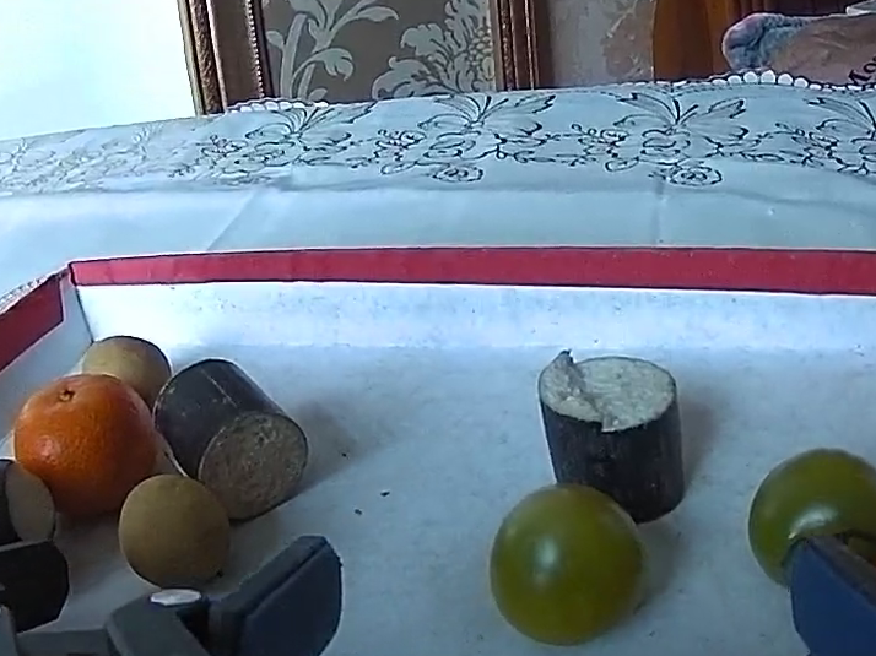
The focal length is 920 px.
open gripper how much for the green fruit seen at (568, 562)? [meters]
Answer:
Around 0.032 meters, I'd say.
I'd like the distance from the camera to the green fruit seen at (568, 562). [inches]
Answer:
That's 7.0 inches.
